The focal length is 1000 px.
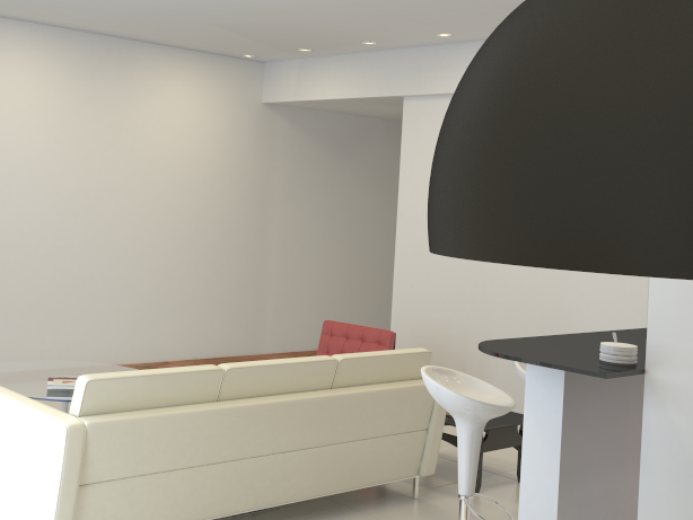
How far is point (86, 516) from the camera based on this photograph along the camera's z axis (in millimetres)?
4530

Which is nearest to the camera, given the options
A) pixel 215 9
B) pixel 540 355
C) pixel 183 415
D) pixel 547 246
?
pixel 547 246

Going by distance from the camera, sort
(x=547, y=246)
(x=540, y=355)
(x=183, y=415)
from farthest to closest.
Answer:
(x=183, y=415)
(x=540, y=355)
(x=547, y=246)

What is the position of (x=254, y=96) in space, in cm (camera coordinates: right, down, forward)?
(-96, -171, 1034)

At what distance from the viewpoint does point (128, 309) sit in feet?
31.1

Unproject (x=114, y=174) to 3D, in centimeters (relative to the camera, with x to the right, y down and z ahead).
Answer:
(-218, -80, 924)

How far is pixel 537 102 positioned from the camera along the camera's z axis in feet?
4.21

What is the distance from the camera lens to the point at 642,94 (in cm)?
123

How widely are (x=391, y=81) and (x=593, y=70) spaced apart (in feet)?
26.2

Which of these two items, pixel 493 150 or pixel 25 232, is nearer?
pixel 493 150

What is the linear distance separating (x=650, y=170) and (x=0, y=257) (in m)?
8.05

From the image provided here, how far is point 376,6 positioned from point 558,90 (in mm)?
6065

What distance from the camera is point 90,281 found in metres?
9.17

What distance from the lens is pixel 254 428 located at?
5098 mm

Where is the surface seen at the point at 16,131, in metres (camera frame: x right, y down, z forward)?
(-2.88, -1.12, 8.51)

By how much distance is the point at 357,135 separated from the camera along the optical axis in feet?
37.5

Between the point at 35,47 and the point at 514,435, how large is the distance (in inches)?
205

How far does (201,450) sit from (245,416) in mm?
280

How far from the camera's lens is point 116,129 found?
9.21 meters

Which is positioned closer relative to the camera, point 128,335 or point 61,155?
point 61,155

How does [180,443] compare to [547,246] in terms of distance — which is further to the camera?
[180,443]

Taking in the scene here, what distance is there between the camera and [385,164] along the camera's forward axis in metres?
11.8

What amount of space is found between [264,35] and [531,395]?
204 inches
